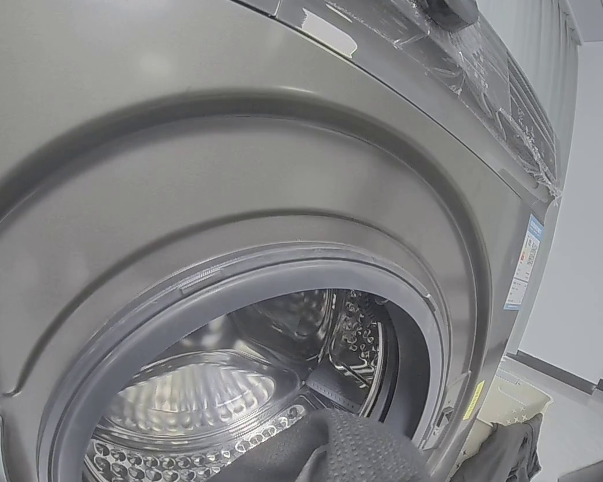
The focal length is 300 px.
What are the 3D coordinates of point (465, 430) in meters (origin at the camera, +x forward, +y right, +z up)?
(0.319, 0.219, -0.253)

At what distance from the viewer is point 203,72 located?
0.111m

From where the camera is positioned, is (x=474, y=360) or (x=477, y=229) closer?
(x=477, y=229)

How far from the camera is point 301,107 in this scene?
13.7cm

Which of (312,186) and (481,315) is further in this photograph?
(481,315)

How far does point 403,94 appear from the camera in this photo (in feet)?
0.518

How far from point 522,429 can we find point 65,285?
2.480ft

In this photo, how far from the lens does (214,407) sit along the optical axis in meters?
0.468

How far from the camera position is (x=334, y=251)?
0.544 ft

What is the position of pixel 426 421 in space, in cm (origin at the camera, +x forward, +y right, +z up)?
(26.0, 12.7, -18.6)

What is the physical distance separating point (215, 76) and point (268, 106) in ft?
0.087

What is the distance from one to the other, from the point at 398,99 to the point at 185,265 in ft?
0.457

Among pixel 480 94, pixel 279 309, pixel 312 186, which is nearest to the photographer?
pixel 312 186

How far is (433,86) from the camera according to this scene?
16.7cm

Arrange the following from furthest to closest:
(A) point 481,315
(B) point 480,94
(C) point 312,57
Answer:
1. (A) point 481,315
2. (B) point 480,94
3. (C) point 312,57

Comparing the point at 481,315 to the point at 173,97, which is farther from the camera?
the point at 481,315

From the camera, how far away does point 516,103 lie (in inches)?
8.75

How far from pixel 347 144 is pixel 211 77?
77 millimetres

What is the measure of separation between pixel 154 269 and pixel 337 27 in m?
0.139

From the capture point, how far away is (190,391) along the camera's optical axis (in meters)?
0.444

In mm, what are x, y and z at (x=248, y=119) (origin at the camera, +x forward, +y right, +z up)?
(132, -24, 54)

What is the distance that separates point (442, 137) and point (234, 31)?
0.137m

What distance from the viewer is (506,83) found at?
0.691ft
